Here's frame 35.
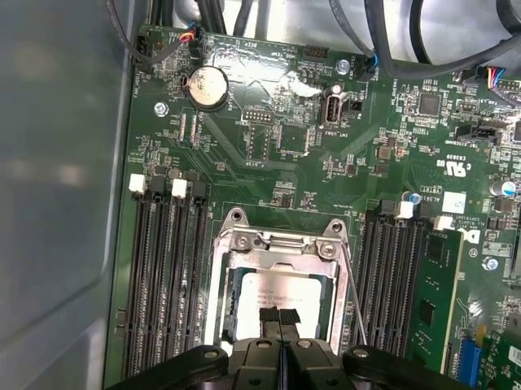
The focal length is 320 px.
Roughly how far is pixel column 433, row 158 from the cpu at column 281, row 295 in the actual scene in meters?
0.117

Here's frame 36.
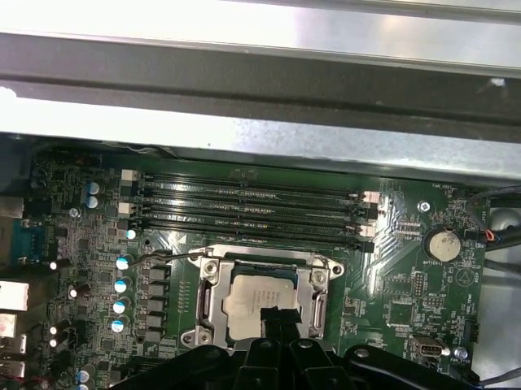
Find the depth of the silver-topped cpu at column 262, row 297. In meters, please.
0.208

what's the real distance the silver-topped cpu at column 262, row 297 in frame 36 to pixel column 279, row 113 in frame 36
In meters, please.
0.167

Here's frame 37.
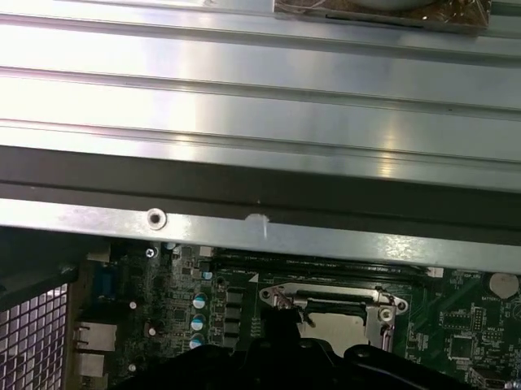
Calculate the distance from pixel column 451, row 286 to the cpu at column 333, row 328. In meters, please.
0.090

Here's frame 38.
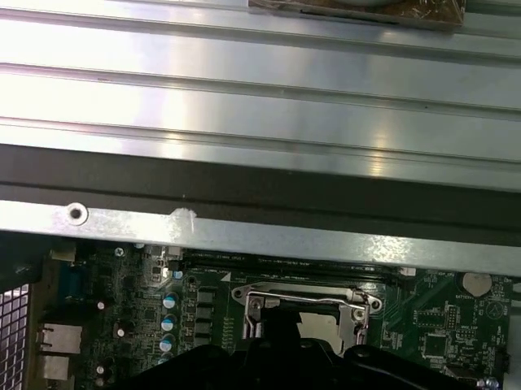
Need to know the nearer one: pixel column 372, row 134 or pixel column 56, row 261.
pixel column 56, row 261

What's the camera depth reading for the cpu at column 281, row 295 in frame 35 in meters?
0.174

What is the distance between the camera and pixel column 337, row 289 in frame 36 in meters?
0.215

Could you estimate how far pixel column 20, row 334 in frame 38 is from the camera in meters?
0.178

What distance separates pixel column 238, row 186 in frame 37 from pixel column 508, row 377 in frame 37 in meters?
0.271

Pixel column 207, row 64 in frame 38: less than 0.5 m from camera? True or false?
True.

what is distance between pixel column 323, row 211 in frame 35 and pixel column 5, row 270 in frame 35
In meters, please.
0.142

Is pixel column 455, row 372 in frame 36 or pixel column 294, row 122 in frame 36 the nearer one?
pixel column 294, row 122 in frame 36

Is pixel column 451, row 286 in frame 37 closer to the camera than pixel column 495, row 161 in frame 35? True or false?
False.

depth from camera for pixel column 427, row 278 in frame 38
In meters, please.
0.224

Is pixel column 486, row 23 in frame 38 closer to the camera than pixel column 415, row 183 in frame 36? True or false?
False.

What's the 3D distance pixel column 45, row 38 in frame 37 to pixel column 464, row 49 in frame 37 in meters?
0.320

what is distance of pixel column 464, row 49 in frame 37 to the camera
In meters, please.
0.245

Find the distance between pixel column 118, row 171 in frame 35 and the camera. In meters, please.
0.170

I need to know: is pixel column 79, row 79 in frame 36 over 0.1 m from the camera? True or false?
False.

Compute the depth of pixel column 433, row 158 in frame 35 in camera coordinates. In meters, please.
0.184

